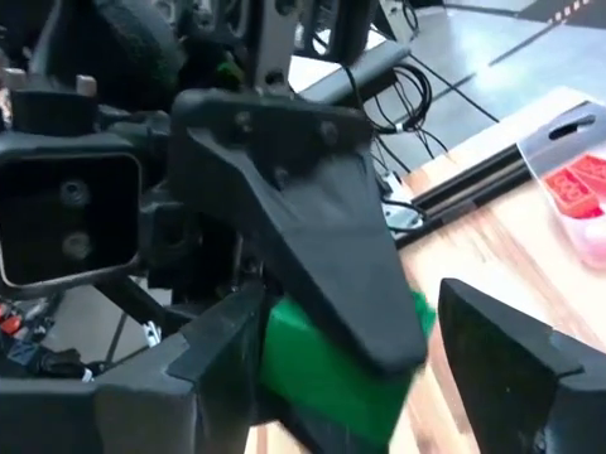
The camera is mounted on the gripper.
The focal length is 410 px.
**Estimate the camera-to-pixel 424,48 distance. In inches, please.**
149.6 inches

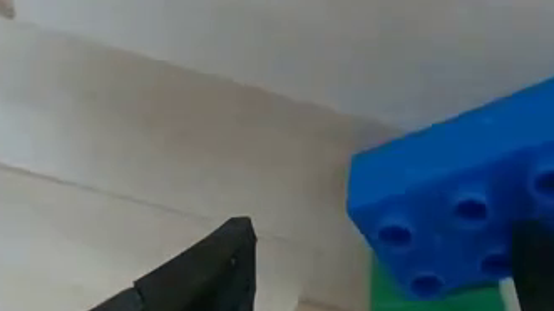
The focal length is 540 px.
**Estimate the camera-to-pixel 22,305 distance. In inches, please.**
7.5 inches

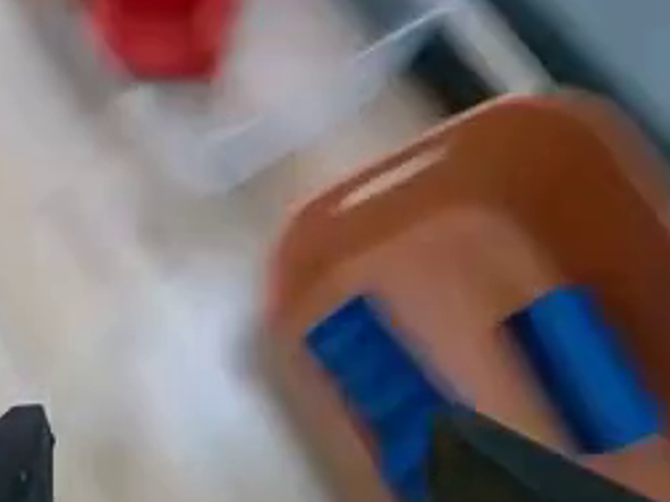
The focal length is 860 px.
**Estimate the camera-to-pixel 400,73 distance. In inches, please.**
16.5 inches

